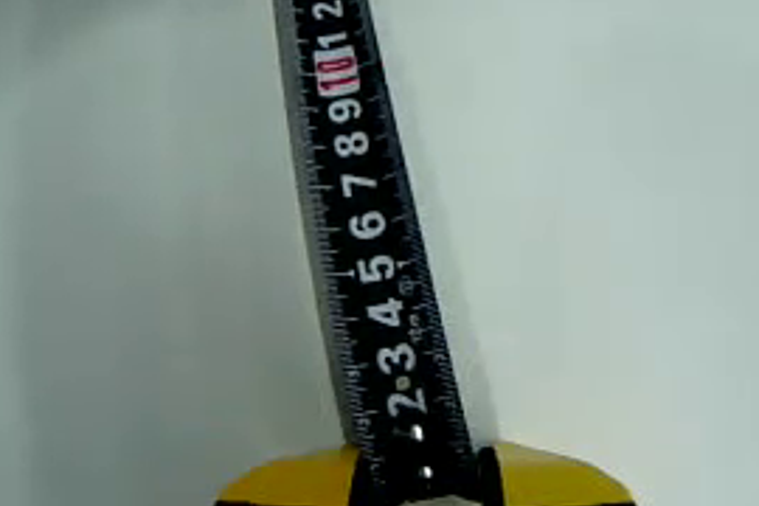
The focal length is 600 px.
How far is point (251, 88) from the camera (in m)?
0.158
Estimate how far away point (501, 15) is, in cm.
16.3
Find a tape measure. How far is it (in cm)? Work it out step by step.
Pixel: (369, 262)
Opposite edges: (302, 191), (404, 168)
Size in pixels = √((404 - 302)² + (191 - 168)²) = 105 px
Actual size ≈ 2.3 cm
Depth = focal length · actual size / size in pixels = 600 · 2.3 / 105 = 13.1 cm
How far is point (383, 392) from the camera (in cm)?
11.6
